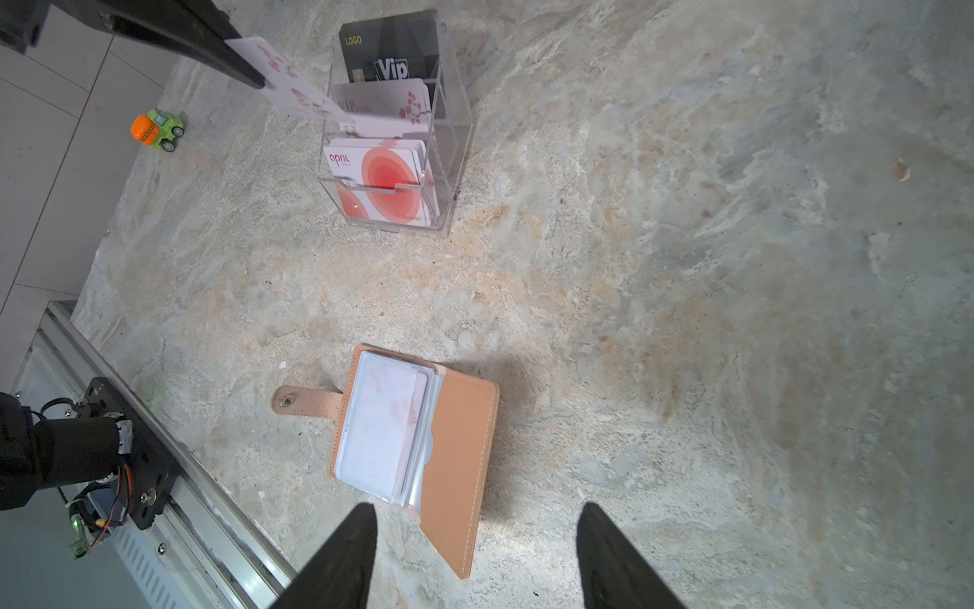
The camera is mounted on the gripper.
I need the distance between the fingertips and the open tan wallet located at <457, 453>. No need to be exact.
approx. 13 cm

